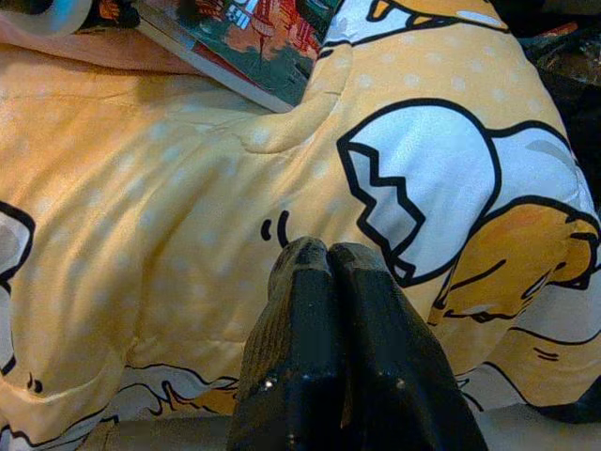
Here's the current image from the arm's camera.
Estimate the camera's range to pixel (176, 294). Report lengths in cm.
25.0 centimeters
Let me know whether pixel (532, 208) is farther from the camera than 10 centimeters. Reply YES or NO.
YES
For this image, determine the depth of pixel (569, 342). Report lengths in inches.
14.3 inches
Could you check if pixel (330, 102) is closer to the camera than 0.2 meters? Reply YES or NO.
NO
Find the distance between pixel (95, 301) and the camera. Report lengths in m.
0.228 meters
